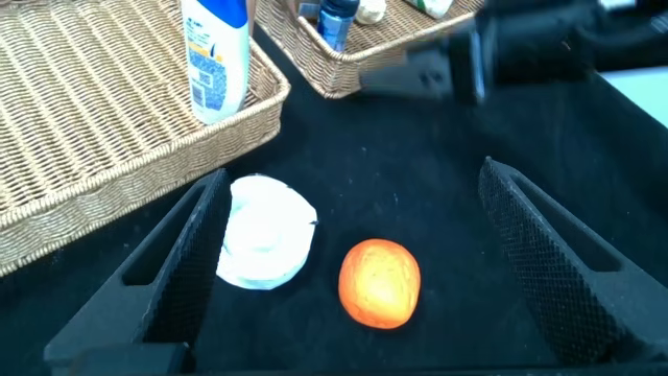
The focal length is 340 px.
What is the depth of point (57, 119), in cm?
32.8
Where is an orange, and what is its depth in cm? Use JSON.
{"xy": [381, 282], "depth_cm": 27.1}
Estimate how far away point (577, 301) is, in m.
0.077
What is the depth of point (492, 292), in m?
0.362
